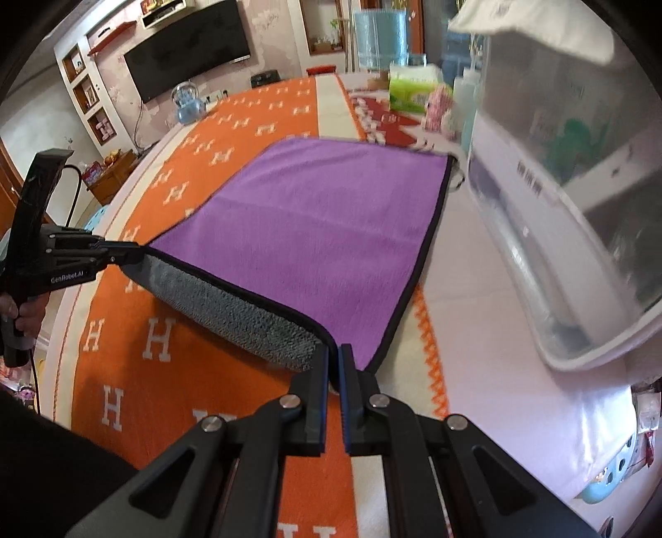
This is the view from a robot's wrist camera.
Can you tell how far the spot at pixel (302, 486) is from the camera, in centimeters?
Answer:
13.7 cm or so.
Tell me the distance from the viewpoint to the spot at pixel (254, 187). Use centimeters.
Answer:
Around 31.0 cm.
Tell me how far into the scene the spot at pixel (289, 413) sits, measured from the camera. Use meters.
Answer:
Maybe 0.068 m.
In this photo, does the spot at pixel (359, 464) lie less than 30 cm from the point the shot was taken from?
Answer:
Yes
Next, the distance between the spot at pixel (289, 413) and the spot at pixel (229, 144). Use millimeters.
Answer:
~520 mm
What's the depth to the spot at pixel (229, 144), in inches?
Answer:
That's 16.8 in.
